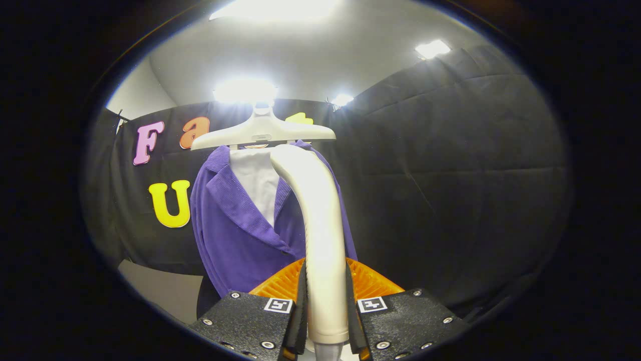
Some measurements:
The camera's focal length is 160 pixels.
What's the depth to the purple jacket at pixel (235,235)?
=> around 0.288 m
Depth estimate for the spot at pixel (236,142), please.
=> around 0.329 m
what is the distance from camera to the spot at pixel (371,136) minus the distance to the spot at pixel (350,241)
=> around 0.473 m
